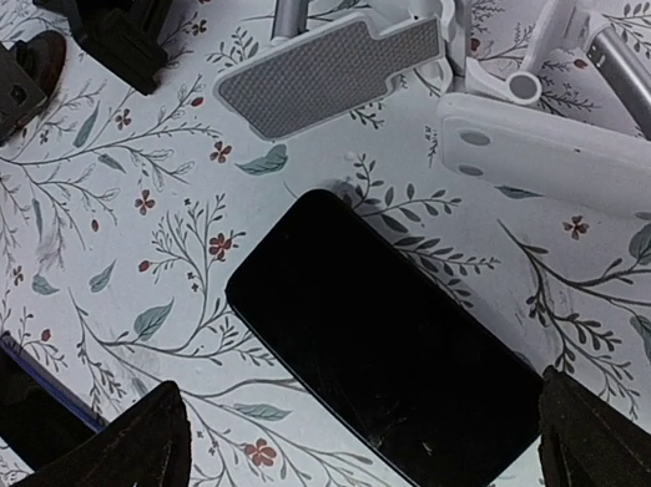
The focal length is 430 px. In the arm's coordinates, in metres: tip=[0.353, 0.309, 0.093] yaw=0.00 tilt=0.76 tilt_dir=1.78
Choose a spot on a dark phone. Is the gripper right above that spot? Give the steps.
Dark phone: pixel (415, 378)
Where the gripper would land: (398, 368)
Offset right in the picture ≈ 0.006 m
Offset up in the picture ≈ -0.004 m
Picture right, in the arm's axes = (cos(yaw), sin(yaw)) = (cos(0.00), sin(0.00)) = (1.000, 0.000)
Picture up, in the arm's axes = (-sin(yaw), cos(yaw)) = (0.000, 1.000)
Move = offset right × picture right + offset up × picture up = 0.006 × (1.000, 0.000) + (-0.004) × (0.000, 1.000) = (0.006, -0.004) m
Target = tip + move = (0.353, 0.309) + (0.006, -0.004) = (0.359, 0.305) m
Length of the move = √(0.006² + (-0.004)²) = 0.007 m
Lined up (within 0.02 m)? 0.007 < 0.02, so yes
